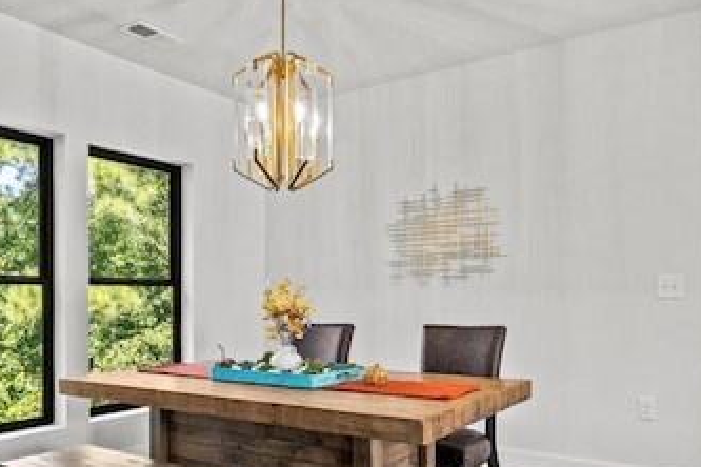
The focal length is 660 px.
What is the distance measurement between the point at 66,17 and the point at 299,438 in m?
2.64

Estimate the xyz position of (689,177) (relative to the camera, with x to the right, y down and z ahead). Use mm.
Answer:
(1841, -288, 3745)

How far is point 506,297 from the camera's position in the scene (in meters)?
4.28

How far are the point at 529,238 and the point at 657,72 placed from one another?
1.15 m

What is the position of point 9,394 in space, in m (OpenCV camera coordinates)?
(-1.92, 0.91, 3.56)

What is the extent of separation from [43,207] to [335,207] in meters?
2.07

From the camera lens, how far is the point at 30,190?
382 cm

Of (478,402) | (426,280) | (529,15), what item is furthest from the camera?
(426,280)

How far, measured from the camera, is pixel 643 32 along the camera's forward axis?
396cm

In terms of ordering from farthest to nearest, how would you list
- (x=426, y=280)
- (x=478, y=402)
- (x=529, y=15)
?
(x=426, y=280)
(x=529, y=15)
(x=478, y=402)

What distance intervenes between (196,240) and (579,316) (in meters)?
2.65

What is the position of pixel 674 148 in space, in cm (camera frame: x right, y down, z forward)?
(178, -45, 381)

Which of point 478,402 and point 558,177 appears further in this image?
point 558,177

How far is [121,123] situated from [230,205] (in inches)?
43.6

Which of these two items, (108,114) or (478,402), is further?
(108,114)

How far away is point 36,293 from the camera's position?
12.3 ft

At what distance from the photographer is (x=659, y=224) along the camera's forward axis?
3814 millimetres

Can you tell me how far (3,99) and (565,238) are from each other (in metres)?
3.31

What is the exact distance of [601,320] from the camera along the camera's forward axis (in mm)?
3939

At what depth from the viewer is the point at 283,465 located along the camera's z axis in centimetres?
265

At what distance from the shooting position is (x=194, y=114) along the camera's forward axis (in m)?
4.85

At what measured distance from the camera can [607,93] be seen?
4042 millimetres

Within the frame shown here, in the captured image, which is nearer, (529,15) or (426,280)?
(529,15)
